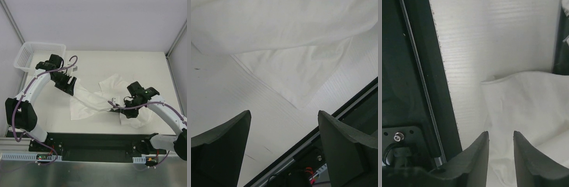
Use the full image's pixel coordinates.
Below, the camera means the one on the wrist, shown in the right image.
[request] left or right of the gripper, the cloth @ [539, 103]?
[reply] Right.
[request] How far from the camera would you say the cloth @ [539, 103] is?
[reply] Roughly 24.4 cm.
